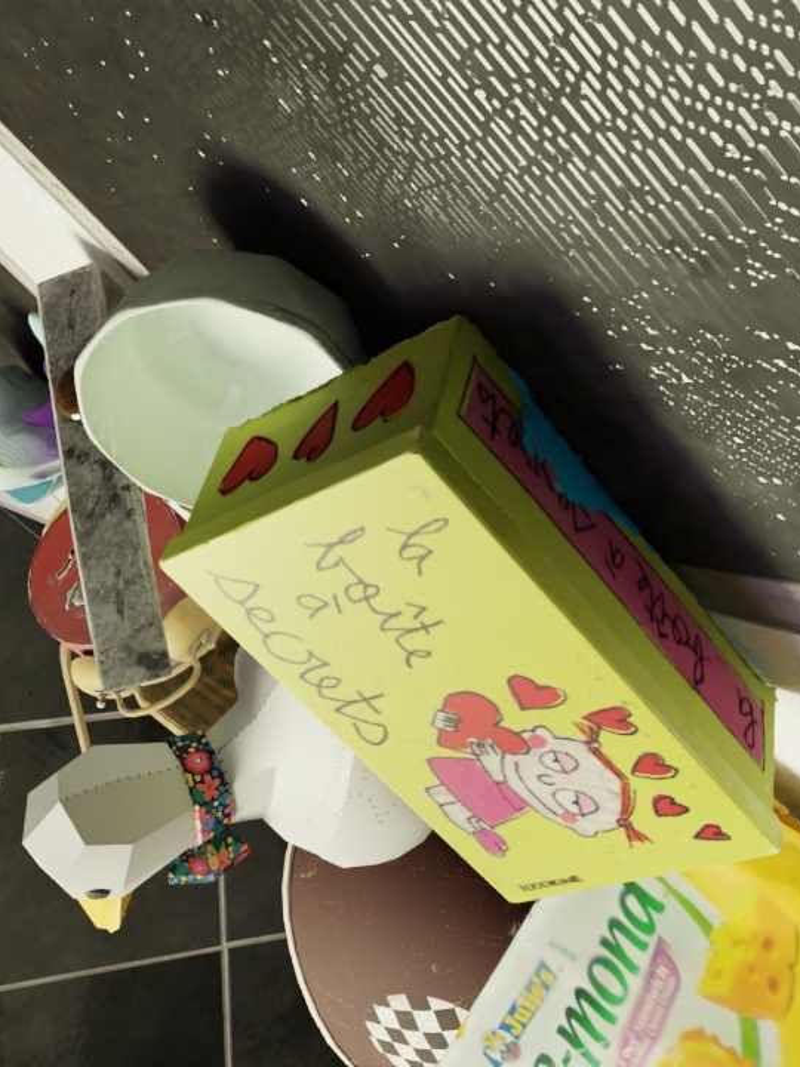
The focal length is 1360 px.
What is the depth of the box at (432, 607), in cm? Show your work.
Edge pixels: (298, 395), (683, 870)
Physical size across the view ~ 22.4 cm
Size in the image = sqrt((683 - 298)**2 + (870 - 395)**2) = 611 px
Distance from the camera = focal length * physical size / size in the image = 1360 * 22.4 / 611 = 49.9 cm
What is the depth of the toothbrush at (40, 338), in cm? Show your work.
Edge pixels: (28, 313), (181, 516)
Physical size across the view ~ 16.6 cm
Size in the image = sqrt((181 - 28)**2 + (516 - 313)**2) = 254 px
Distance from the camera = focal length * physical size / size in the image = 1360 * 16.6 / 254 = 88.9 cm
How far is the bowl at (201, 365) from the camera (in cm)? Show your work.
Edge pixels: (99, 450), (306, 274)
Physical size across the view ~ 10.6 cm
Size in the image = sqrt((306 - 99)**2 + (450 - 274)**2) = 272 px
Distance from the camera = focal length * physical size / size in the image = 1360 * 10.6 / 272 = 53.0 cm
